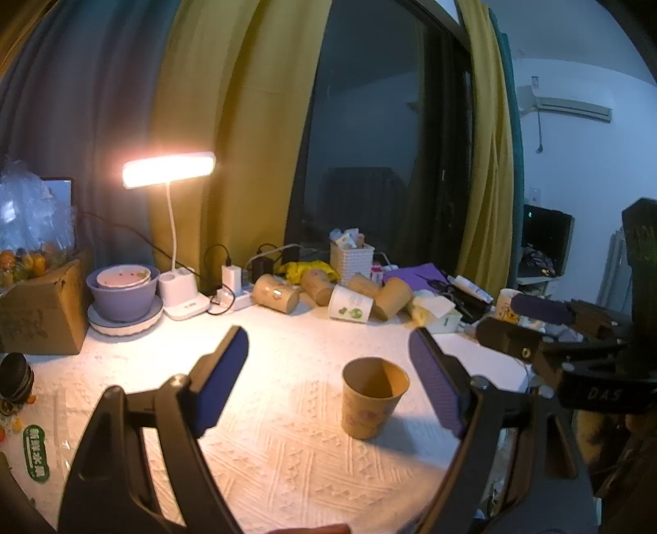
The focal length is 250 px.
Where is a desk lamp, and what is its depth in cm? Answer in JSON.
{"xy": [183, 301], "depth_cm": 47.3}
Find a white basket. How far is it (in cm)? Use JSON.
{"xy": [350, 262], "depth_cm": 66.5}
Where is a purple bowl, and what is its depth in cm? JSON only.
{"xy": [124, 304], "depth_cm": 33.1}
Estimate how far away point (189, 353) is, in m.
0.344
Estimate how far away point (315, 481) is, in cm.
18.0
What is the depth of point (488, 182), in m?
0.993
